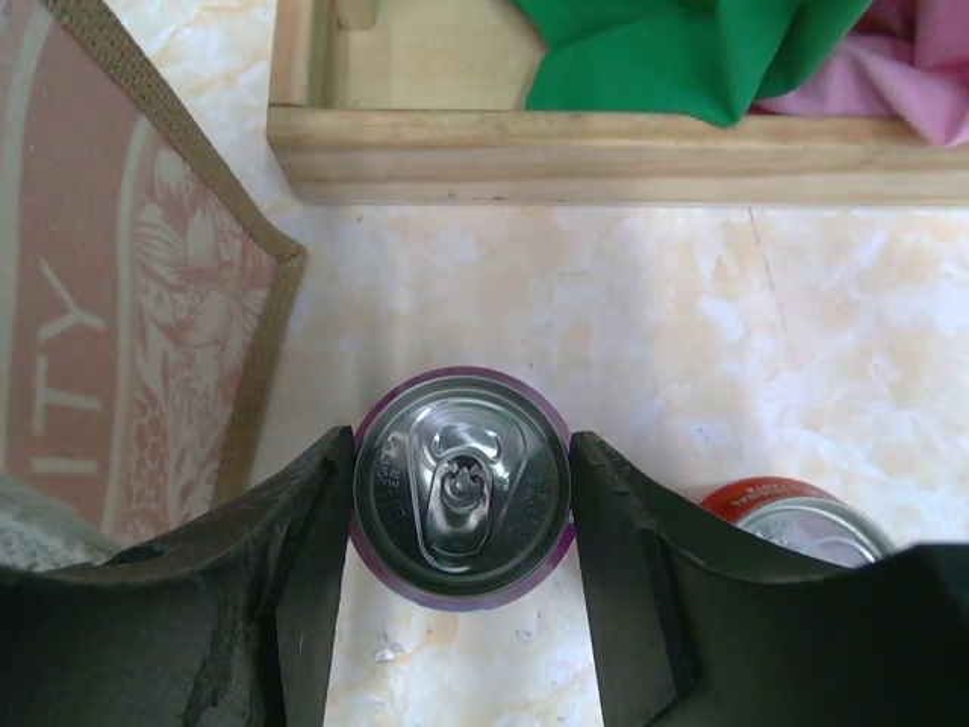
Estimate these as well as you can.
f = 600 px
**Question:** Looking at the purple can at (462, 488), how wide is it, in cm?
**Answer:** 5.3

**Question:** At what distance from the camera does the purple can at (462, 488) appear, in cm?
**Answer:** 14.5

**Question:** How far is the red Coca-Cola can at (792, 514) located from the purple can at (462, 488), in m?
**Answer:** 0.083

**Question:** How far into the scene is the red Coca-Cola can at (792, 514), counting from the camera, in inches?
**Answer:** 5.8

